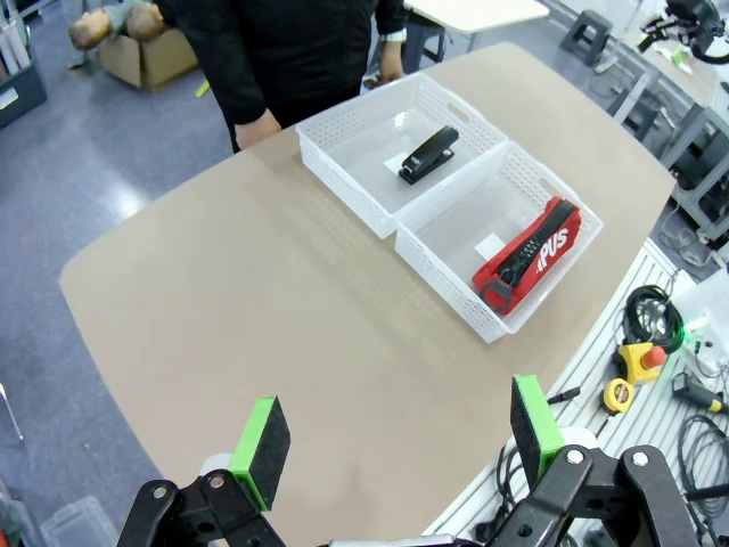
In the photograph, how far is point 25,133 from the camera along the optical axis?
5.747ft

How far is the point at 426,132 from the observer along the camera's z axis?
2.390ft

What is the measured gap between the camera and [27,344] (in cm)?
125.9

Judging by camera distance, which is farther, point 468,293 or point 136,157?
point 136,157

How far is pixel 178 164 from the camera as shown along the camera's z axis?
175.4 centimetres

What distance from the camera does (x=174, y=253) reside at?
0.546 metres

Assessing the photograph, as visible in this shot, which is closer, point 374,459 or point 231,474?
point 231,474

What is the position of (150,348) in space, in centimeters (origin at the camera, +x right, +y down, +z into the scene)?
(-28.0, 8.7, 48.0)

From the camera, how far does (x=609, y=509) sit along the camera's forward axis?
8.1cm

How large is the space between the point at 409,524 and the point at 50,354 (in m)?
1.537

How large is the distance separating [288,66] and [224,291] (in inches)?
17.60

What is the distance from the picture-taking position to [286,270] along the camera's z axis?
0.560 metres

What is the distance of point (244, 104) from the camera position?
63.9 cm

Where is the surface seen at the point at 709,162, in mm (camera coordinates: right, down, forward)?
(2243, -776, 1964)

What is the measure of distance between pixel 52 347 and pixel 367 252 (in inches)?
57.02

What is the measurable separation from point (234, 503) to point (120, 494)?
4.775 ft

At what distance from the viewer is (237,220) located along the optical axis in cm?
58.5

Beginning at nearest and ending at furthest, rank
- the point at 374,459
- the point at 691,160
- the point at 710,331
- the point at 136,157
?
the point at 374,459, the point at 710,331, the point at 136,157, the point at 691,160

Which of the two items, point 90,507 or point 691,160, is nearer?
point 90,507

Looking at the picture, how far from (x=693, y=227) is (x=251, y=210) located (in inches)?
104.72

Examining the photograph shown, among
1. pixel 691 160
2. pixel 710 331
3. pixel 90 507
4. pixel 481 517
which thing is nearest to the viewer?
pixel 481 517

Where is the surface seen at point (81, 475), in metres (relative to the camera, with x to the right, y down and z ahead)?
(-1.007, 0.687, 1.091)

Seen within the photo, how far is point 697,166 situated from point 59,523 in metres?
3.685
